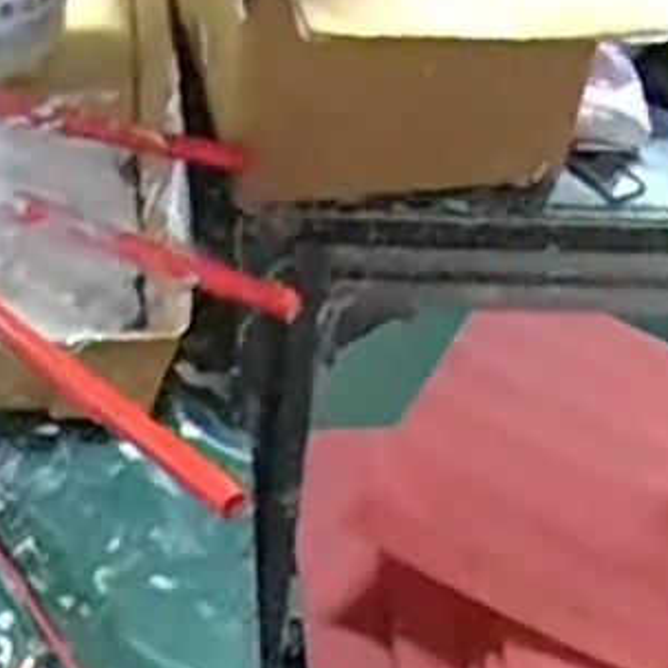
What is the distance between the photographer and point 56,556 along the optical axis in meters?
0.44

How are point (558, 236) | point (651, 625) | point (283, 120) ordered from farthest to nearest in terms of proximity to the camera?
1. point (651, 625)
2. point (558, 236)
3. point (283, 120)

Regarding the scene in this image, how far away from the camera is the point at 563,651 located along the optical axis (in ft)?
3.24

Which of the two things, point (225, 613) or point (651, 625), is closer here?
point (225, 613)

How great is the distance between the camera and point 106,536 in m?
0.45

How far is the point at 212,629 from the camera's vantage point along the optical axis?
16.92 inches

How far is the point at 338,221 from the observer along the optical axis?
579 mm

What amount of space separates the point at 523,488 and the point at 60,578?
628 millimetres

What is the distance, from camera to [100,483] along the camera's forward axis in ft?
1.51

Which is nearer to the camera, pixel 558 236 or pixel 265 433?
pixel 558 236

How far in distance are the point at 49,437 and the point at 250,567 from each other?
0.268 ft

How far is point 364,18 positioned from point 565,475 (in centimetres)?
63.8

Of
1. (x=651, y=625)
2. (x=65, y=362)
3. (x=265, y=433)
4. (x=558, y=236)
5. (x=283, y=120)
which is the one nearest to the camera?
(x=65, y=362)

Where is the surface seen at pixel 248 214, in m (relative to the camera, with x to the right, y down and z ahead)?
(-0.034, -0.047, 0.575)

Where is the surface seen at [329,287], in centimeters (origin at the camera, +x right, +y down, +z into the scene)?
(-0.2, -1.9, 60.8)

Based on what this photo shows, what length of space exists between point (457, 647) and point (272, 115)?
1.839ft

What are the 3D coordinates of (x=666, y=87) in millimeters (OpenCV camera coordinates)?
(146, -109, 646)

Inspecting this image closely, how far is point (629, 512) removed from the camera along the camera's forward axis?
101.2 centimetres

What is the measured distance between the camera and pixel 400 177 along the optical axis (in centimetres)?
62.7

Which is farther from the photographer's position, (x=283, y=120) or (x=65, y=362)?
(x=283, y=120)

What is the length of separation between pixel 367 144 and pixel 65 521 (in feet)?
0.71

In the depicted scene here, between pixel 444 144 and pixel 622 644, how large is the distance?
1.589 feet

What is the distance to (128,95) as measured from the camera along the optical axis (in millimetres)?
616
